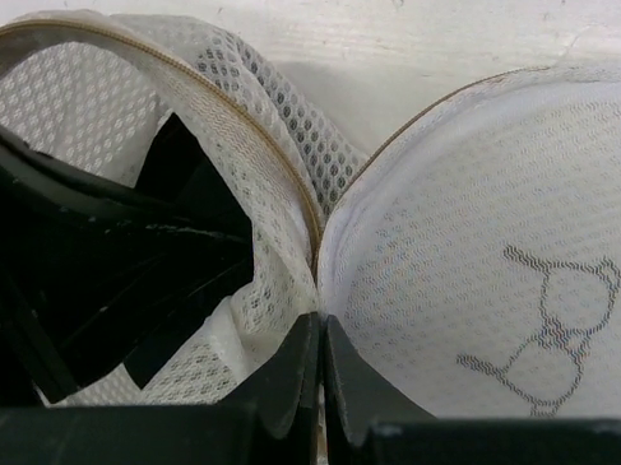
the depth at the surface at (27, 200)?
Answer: 11.9 centimeters
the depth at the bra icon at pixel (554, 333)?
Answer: 16.0 centimeters
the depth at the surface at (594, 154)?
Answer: 15.2 centimeters
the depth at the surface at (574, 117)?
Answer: 15.0 centimeters
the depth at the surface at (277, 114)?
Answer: 17.7 centimeters
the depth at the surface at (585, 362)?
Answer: 15.8 centimeters
